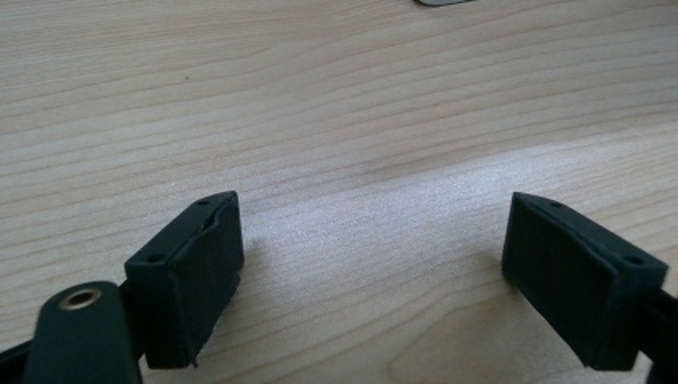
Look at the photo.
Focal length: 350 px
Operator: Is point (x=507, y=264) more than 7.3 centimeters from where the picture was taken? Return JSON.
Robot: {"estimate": true}
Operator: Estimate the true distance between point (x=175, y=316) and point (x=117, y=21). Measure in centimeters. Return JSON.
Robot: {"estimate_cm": 15.6}
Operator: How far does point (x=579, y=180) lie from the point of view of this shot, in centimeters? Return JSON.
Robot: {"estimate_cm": 11.9}
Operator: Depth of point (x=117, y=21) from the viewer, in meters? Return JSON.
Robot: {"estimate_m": 0.157}
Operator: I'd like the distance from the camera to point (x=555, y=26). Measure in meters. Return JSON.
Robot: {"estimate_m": 0.157}
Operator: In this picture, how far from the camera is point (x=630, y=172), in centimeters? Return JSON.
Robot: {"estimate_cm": 12.0}
